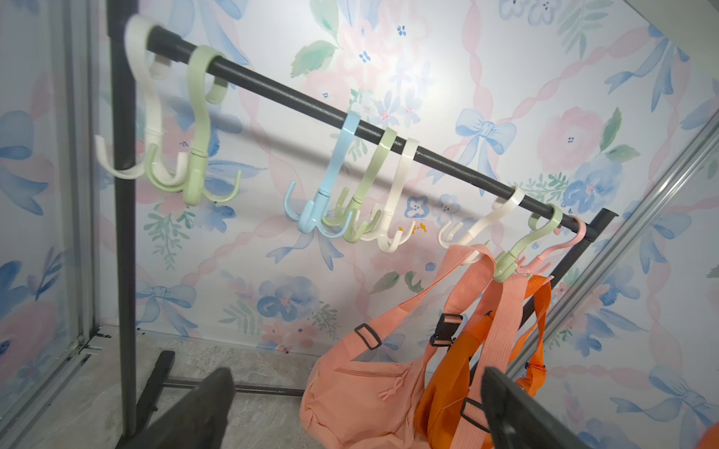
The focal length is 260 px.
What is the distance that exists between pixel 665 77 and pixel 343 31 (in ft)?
2.265

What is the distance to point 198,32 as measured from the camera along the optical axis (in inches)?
15.71

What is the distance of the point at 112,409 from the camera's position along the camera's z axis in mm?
443

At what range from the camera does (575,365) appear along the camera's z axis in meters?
0.754

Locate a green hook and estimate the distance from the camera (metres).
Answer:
[511,259], 0.395 metres

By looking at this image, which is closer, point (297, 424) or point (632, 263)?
point (297, 424)

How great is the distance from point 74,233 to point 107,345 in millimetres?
230

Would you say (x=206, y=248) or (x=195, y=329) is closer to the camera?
(x=206, y=248)

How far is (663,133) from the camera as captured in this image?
2.022 ft

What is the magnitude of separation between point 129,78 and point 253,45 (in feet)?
0.838

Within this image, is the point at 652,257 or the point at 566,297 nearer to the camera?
the point at 652,257

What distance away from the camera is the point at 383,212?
0.305m

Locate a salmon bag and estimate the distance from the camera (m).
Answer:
[362, 390], 0.511 m

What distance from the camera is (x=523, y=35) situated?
1.614 ft

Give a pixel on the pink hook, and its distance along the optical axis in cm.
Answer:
(543, 258), 42.2 cm

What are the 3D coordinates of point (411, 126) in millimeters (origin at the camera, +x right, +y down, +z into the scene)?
(103, -182, 524)

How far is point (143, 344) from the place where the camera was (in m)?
0.554

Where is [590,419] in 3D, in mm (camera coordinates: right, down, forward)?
(624, 493, 689)

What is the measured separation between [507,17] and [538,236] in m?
0.377

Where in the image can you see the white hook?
(474, 234)

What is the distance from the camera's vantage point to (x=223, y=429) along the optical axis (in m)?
0.086
